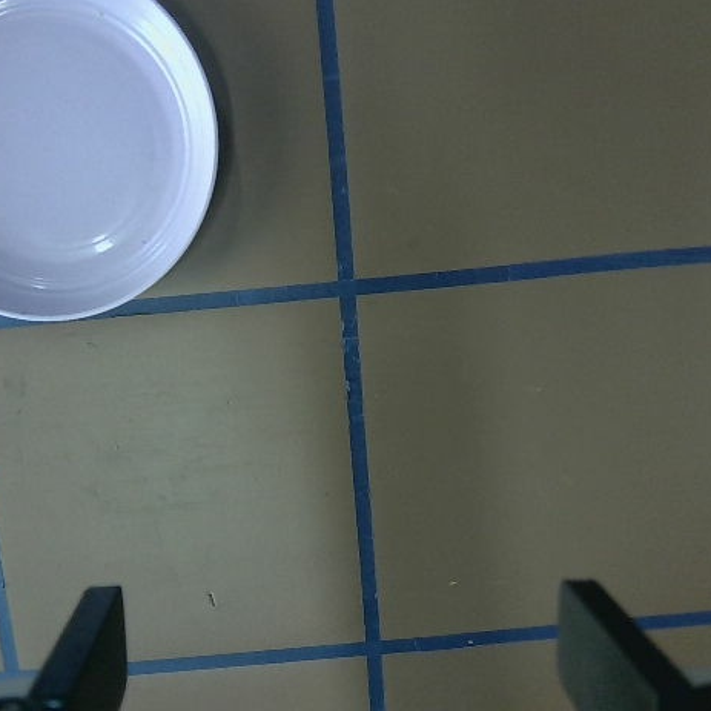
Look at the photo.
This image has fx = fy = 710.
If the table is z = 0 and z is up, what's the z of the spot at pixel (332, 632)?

0 millimeters

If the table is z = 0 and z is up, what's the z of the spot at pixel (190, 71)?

18 millimeters

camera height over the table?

427 millimeters

